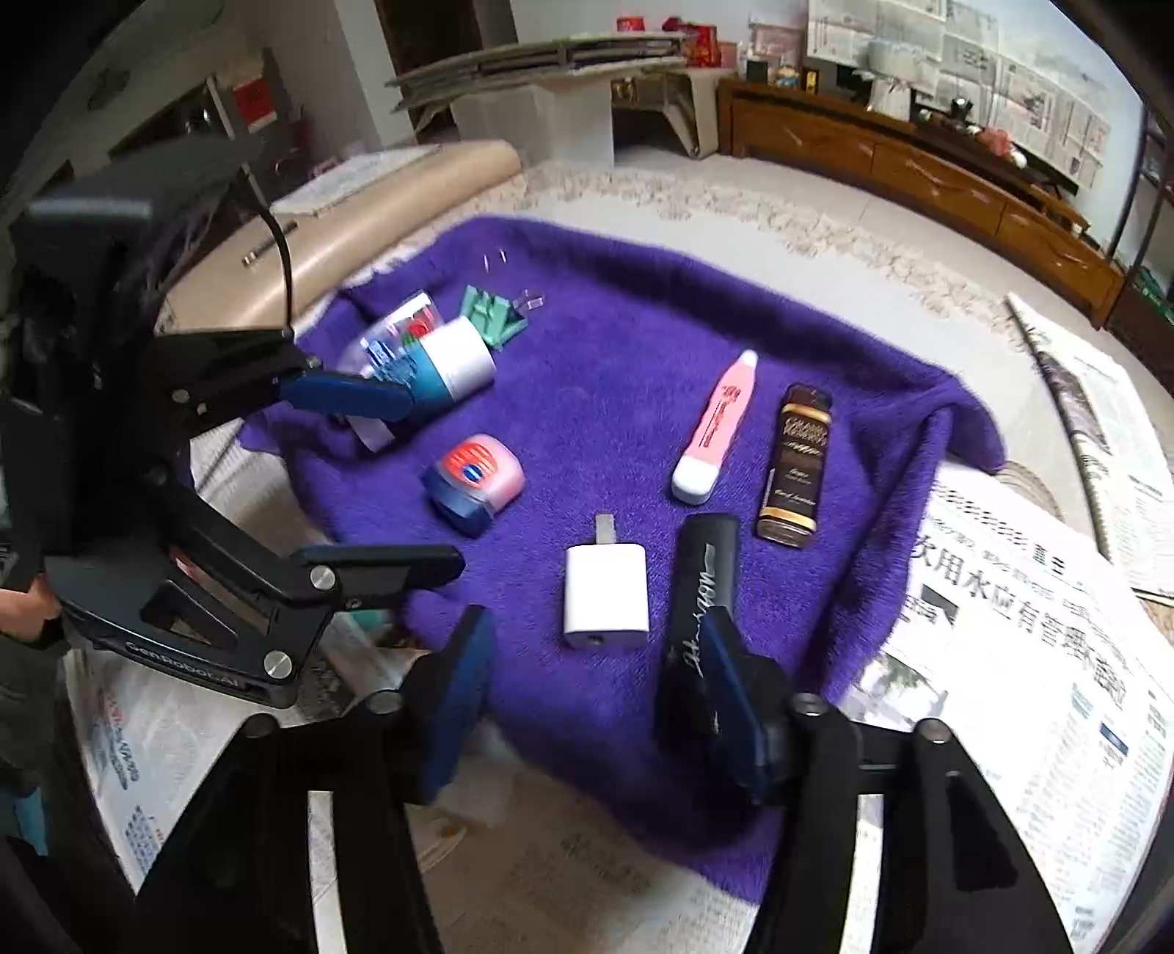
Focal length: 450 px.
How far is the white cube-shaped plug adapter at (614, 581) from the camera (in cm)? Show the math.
Real size ≈ 2.4 cm
Endpoints: (565, 581), (646, 581)
Size in pixels = 646 − 565 = 81 px
Depth = focal length × real size / size in pixels = 450 × 2.4 / 81 = 13.3 cm
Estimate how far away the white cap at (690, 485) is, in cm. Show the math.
Real size ≈ 1.7 cm
Endpoints: (684, 503), (701, 460)
Size in pixels = √((701 − 684)² + (503 − 460)²) = 46 px
Depth = focal length × real size / size in pixels = 450 × 1.7 / 46 = 16.6 cm
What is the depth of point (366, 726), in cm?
6.7
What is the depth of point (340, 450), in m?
0.20
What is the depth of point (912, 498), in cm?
13.0
